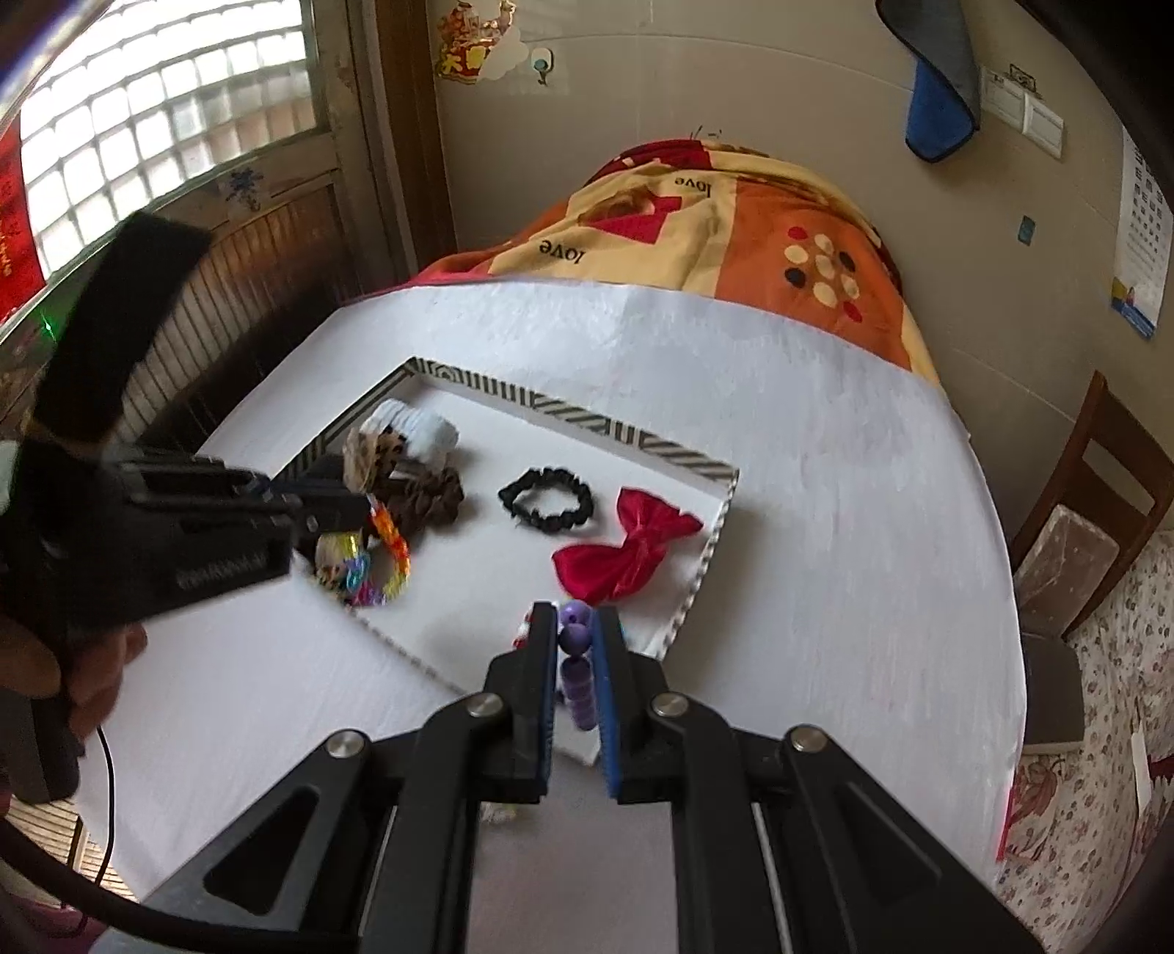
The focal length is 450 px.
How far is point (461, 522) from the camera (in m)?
0.332
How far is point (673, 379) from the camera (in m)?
0.387
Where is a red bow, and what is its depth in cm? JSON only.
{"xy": [593, 571], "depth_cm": 28.1}
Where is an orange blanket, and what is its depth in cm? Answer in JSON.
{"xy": [715, 220], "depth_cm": 46.2}
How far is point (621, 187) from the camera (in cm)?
51.1
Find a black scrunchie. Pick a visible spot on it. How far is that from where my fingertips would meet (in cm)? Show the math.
Where the fingertips would meet: at (571, 625), depth ~ 12.9 cm
Black scrunchie: at (536, 478), depth ~ 34.4 cm
Ahead = object depth - fingertip depth = 34.4 - 12.9 = 21.5 cm
Right of the fingertips ~ -2.5 cm
Down from the fingertips ~ -5.4 cm
Straight-line distance = sqrt(ahead**2 + right**2 + down**2) = sqrt(21.5**2 + (-2.5)**2 + (-5.4)**2) = 22.3 cm
